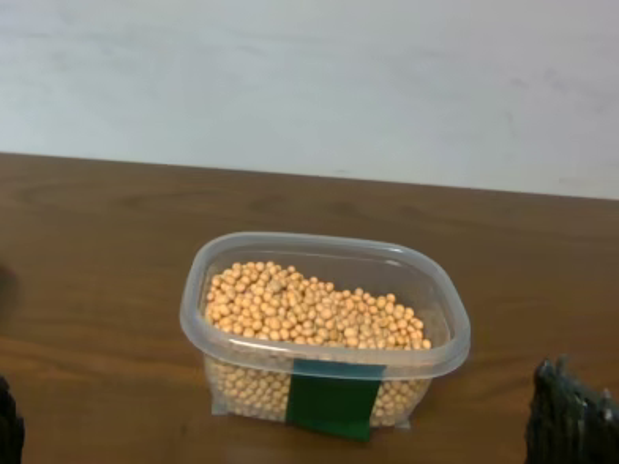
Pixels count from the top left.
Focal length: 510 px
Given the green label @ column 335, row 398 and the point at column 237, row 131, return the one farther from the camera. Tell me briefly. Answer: the point at column 237, row 131
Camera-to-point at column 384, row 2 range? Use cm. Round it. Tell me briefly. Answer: Around 52 cm.
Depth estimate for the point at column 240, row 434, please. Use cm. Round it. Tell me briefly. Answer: That's 29 cm.
